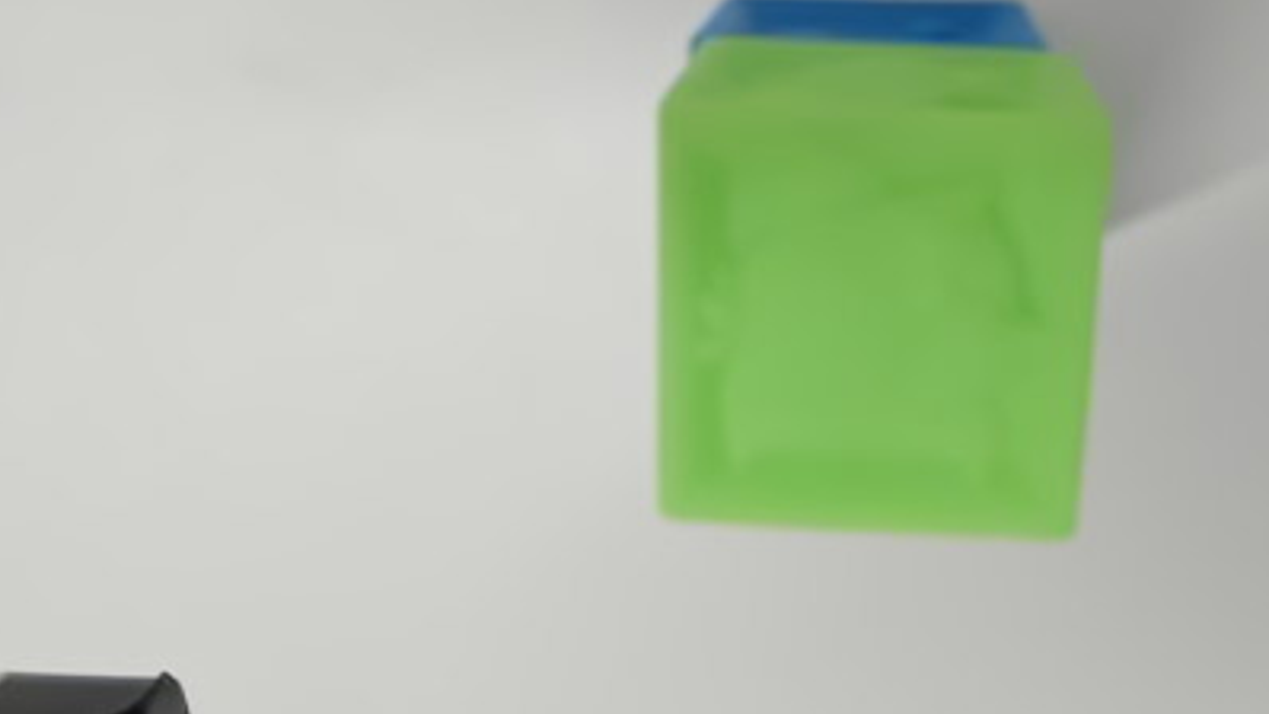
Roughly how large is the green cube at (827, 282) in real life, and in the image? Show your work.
Actual span ≈ 5.3 cm
Edges: (660, 275), (1093, 294)
Apparent span = √((1093 − 660)² + (294 − 275)²) = 433 px
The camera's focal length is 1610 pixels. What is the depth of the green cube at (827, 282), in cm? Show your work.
Distance = focal length × actual span ÷ apparent span = 1610 × 5.3 ÷ 433 = 19.7 cm
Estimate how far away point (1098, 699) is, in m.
0.335
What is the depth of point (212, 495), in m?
0.324
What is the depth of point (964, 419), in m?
0.201
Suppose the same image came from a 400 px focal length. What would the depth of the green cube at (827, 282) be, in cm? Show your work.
Distance = focal length × actual span ÷ apparent span = 400 × 5.3 ÷ 433 = 4.9 cm
